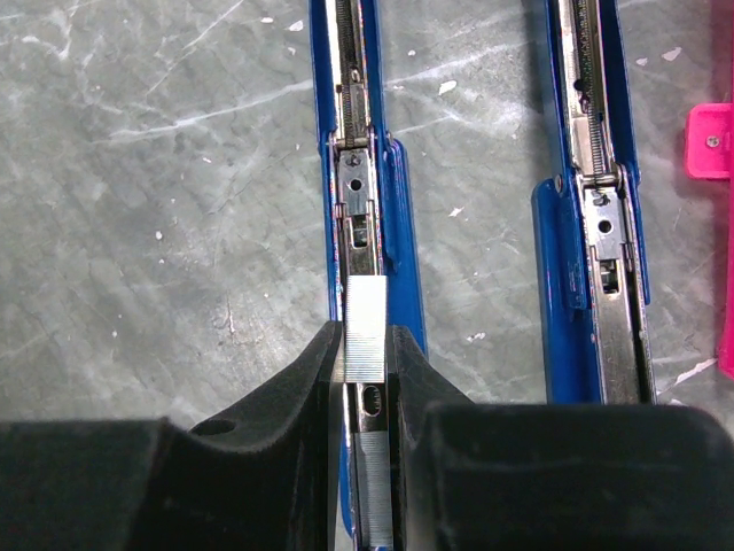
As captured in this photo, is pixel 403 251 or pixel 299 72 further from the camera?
pixel 299 72

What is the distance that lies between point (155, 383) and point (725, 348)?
0.211 meters

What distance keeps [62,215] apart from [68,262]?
0.067 feet

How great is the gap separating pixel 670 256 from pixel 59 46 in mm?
265

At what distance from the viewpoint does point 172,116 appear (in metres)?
0.210

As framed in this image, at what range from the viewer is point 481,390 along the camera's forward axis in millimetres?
181

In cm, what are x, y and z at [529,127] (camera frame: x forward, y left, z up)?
(18.4, -6.1, 5.5)

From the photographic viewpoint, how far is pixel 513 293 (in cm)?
18.1

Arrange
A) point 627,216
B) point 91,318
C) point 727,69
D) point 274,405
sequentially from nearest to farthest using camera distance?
point 274,405 → point 627,216 → point 727,69 → point 91,318

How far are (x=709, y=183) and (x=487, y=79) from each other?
8.8 centimetres

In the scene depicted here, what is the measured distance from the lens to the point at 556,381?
171mm

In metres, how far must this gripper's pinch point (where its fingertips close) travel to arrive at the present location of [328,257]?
0.050

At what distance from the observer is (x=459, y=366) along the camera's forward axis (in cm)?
18.3

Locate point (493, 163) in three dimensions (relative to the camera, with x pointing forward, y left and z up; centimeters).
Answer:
(18.5, -4.8, 4.2)

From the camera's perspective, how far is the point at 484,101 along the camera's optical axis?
18.7cm

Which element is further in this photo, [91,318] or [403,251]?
[91,318]

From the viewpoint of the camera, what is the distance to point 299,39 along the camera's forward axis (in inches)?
7.95

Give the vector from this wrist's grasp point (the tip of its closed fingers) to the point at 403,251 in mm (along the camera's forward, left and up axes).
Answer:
(31, -12, 26)

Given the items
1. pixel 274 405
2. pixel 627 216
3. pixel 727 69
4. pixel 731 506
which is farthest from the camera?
pixel 727 69

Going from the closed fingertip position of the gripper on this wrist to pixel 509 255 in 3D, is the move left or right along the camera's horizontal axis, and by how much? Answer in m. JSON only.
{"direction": "right", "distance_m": 0.052}

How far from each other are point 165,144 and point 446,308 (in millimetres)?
134

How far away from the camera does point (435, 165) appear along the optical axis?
18.9cm

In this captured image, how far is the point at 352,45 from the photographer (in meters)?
0.171

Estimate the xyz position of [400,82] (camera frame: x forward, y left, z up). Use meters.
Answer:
(0.193, -0.013, 0.075)

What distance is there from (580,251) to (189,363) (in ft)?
0.499

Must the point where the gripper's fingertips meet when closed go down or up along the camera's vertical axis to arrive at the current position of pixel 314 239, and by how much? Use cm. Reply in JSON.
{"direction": "up", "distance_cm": 3.2}
